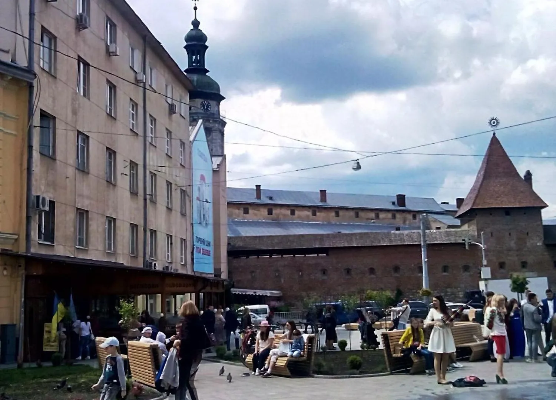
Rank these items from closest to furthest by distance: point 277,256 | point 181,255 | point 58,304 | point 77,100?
1. point 58,304
2. point 77,100
3. point 181,255
4. point 277,256

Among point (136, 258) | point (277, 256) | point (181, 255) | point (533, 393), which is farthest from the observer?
point (277, 256)

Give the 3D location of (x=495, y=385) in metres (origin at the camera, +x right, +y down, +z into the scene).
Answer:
(3.55, 3.03, 11.21)

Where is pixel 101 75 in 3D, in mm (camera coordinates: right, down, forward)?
(-6226, -4406, 24266)

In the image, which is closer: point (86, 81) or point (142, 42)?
point (86, 81)

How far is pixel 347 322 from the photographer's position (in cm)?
3984

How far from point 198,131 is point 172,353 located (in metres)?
30.0

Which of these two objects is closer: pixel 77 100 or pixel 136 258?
pixel 77 100

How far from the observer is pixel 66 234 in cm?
2103

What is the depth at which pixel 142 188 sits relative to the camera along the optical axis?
28.2 meters

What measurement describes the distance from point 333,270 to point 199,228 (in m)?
17.9

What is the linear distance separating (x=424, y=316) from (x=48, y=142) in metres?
22.7

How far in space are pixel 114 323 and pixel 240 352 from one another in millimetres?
6352

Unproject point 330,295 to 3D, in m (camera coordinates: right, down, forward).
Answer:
(4.06, 7.39, 53.22)

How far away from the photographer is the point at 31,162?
1881 cm

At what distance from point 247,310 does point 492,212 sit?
32.8 meters

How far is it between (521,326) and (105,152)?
15.4 m

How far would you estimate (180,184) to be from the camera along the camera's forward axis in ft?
113

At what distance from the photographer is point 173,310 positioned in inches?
1423

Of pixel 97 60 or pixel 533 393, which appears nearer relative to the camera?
pixel 533 393

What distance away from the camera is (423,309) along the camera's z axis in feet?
126

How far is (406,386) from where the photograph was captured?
11.6 metres

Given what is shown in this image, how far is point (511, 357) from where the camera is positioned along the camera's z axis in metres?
15.2
